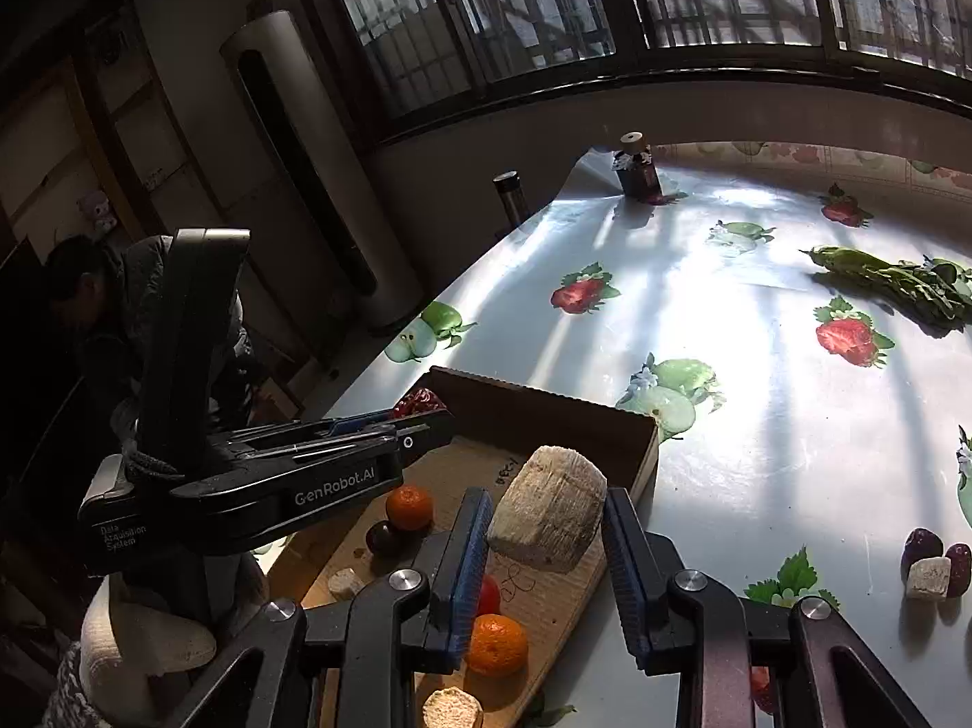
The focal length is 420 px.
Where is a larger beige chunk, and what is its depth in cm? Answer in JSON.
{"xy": [546, 521], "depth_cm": 10.4}
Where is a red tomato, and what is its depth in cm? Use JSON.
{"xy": [492, 598], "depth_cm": 21.4}
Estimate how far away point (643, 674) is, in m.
0.181
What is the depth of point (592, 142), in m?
1.197
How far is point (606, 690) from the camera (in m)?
0.179
